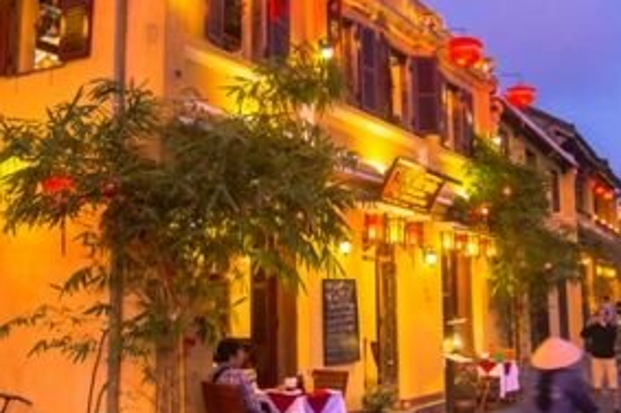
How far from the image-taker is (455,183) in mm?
16728

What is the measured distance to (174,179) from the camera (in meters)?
7.88

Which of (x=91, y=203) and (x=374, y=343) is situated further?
(x=374, y=343)

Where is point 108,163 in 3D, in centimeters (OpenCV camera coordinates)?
(-197, -42, 822)

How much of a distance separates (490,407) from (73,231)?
28.3ft

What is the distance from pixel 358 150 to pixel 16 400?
674 centimetres

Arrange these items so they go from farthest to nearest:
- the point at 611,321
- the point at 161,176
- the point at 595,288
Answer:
the point at 595,288
the point at 611,321
the point at 161,176

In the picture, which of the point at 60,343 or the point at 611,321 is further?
the point at 611,321

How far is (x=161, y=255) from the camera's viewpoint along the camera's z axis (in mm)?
8417

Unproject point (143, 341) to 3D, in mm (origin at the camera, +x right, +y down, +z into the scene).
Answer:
(-1710, 1374, 8733)

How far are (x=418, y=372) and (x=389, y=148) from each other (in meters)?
4.02

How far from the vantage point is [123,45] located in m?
10.0

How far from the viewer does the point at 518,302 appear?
65.0 feet

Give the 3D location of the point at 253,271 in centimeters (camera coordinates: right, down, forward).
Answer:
(-66, 73, 979)

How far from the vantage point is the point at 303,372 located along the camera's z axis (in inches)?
472

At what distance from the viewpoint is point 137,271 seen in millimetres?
8648

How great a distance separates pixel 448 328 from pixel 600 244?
1410cm

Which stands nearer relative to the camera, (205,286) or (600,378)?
(205,286)

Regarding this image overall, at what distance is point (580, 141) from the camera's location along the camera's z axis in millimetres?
30318

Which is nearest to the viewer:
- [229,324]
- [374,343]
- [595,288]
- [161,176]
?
[161,176]

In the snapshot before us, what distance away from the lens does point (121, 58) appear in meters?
9.97

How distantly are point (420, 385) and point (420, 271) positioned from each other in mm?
2024

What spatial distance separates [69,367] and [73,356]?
0.23 metres
